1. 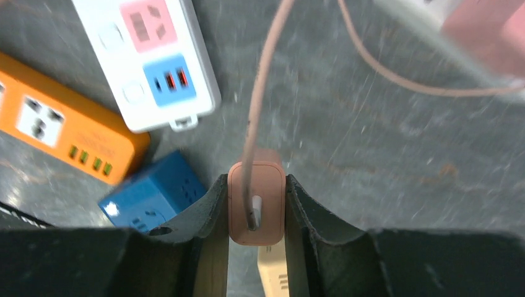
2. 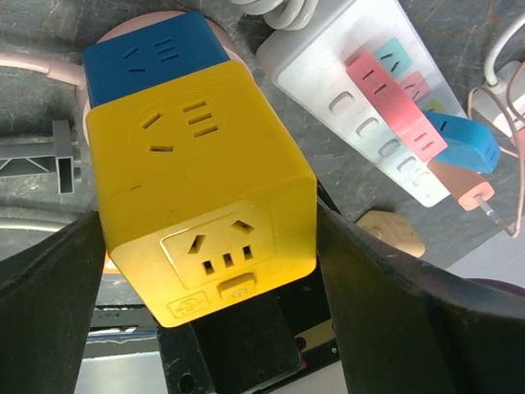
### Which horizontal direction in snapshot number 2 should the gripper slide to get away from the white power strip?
Left

